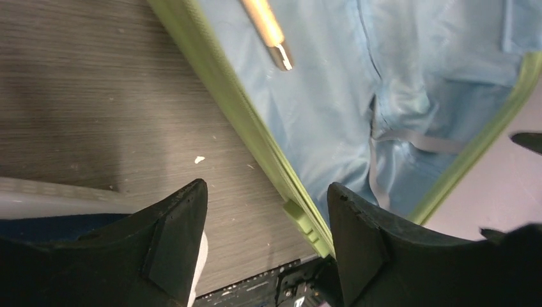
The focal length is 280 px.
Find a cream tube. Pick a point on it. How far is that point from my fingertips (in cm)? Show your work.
Where the fingertips would meet: at (266, 188), depth ≈ 14.9 cm
Cream tube: at (258, 17), depth ≈ 24.8 cm
Ahead = object depth - fingertip depth = 24.8 - 14.9 = 9.9 cm
Right of the fingertips ≈ -0.9 cm
Down from the fingertips ≈ -14.2 cm
Distance = sqrt(ahead^2 + right^2 + down^2) = sqrt(9.9^2 + (-0.9)^2 + (-14.2)^2) = 17.3 cm
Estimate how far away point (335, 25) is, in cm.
30.5
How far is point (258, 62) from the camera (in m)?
0.276
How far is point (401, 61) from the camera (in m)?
0.384
